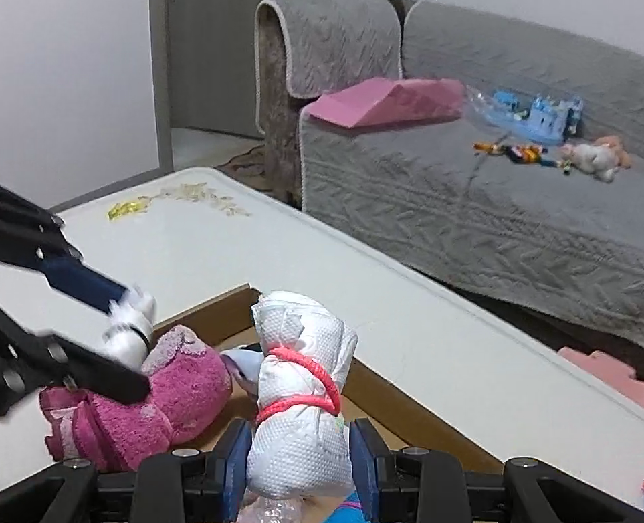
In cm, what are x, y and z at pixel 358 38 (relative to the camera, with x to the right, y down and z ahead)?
(12.5, -74.8, 154.8)

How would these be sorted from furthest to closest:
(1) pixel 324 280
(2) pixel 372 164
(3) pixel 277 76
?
(3) pixel 277 76
(2) pixel 372 164
(1) pixel 324 280

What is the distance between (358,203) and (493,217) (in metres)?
0.423

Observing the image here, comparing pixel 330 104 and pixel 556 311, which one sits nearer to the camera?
pixel 556 311

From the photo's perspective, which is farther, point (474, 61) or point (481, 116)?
point (474, 61)

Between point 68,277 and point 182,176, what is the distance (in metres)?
0.613

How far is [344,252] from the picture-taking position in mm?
631

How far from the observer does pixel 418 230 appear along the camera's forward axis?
1307 mm

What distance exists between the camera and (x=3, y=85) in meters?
1.258

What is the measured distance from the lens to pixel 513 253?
112.5 cm

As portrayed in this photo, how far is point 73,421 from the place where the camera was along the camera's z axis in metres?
0.306

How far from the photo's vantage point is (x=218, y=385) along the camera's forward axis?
1.193 ft

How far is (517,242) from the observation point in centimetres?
111.0

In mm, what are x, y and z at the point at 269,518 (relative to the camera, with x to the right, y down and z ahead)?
(-32, 159, 280)

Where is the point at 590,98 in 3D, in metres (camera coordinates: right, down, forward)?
(0.829, -0.522, 1.324)

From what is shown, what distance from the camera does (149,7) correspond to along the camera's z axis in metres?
1.509

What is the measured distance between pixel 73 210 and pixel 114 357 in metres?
0.591

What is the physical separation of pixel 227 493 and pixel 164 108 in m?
1.861

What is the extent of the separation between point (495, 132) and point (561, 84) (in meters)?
0.334

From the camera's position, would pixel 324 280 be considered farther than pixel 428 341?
Yes

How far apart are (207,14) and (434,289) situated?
223.3 centimetres

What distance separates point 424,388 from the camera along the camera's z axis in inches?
17.37

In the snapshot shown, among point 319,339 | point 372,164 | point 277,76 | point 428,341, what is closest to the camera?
point 319,339
